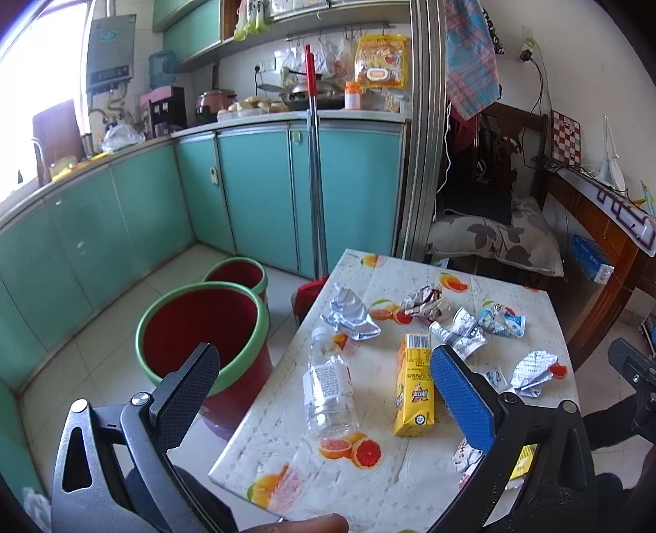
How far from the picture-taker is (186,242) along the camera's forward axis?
1.52 m

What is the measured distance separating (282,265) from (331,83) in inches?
35.49

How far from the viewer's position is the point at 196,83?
1.47 metres

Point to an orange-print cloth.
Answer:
[410,483]

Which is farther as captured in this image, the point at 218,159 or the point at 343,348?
the point at 218,159

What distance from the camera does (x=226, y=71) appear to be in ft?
4.33

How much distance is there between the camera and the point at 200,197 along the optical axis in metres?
1.29

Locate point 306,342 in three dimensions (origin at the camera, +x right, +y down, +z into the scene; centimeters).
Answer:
(-2.8, 12.0, 40.1)

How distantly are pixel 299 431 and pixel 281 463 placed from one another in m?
0.05

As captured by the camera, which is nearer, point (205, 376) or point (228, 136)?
point (205, 376)

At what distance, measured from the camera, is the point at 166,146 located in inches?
44.87

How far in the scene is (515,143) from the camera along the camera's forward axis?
0.82 meters

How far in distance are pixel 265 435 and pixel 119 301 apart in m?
1.38

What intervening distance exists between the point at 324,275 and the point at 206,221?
91.2cm

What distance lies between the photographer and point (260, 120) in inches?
33.30

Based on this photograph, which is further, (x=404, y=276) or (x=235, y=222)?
(x=235, y=222)

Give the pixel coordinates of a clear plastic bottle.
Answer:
[328,389]

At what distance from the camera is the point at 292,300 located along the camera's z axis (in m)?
0.98

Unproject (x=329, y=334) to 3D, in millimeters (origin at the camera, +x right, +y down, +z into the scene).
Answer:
(9, 106, 404)

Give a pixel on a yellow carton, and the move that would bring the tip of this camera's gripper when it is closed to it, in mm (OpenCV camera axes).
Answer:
(413, 389), offset (107, 107, 130)

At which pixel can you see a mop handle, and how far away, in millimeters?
(314, 164), 719 millimeters
